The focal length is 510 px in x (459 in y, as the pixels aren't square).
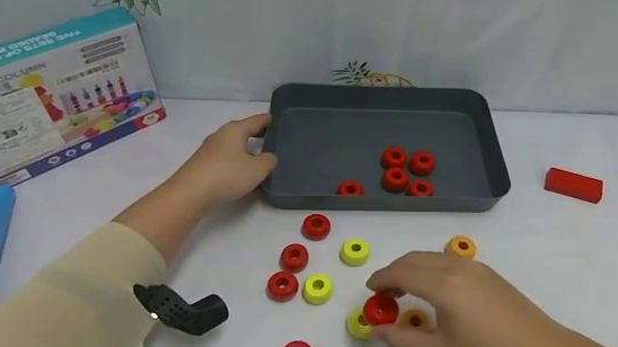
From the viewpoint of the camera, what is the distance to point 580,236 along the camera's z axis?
1.774 feet

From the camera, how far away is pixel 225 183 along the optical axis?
1.517ft

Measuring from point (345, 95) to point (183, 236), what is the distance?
1.024 feet

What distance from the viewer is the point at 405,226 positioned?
546 millimetres

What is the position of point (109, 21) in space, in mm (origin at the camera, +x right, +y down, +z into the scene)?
(-197, -168, 521)

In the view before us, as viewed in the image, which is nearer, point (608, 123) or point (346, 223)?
point (346, 223)

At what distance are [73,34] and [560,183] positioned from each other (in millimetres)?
547

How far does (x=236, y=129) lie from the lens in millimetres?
503

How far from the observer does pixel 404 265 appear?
1.253 feet

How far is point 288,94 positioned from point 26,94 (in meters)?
0.287

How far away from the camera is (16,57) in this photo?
48.1 cm

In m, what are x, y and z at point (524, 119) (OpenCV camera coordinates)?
(0.294, -0.081, 0.674)

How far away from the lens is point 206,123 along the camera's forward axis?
0.653 m

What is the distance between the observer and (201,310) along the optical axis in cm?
42.8

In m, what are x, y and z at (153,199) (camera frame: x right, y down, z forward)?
(-0.129, 0.023, 0.449)

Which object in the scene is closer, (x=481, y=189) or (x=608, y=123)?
(x=481, y=189)

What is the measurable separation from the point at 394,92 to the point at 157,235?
372 millimetres

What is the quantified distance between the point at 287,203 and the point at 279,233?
0.131 ft

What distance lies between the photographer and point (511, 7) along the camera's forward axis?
1.625ft

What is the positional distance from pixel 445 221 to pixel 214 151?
0.256 meters
